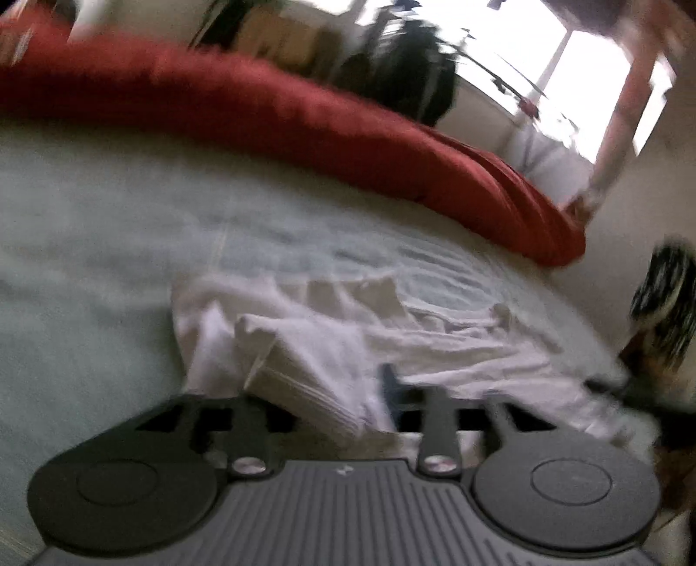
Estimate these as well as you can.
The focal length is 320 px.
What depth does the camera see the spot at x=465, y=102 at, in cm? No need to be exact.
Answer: Approx. 196 cm
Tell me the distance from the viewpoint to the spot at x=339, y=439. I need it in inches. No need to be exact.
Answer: Approx. 3 in
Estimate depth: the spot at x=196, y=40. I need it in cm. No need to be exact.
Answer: Approx. 108 cm
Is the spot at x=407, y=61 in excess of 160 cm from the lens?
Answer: No
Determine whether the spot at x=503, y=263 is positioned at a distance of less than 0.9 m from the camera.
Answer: Yes
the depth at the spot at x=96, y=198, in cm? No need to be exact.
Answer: Approx. 21 cm
